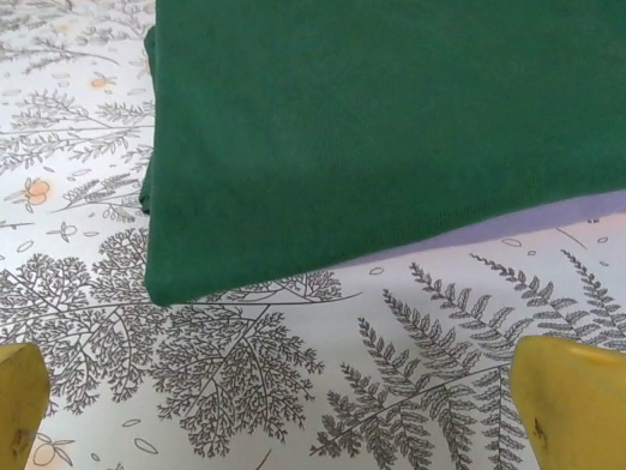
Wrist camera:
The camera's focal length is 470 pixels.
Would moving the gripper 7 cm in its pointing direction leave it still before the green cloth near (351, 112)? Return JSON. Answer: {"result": true}
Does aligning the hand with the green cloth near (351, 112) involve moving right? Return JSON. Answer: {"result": true}
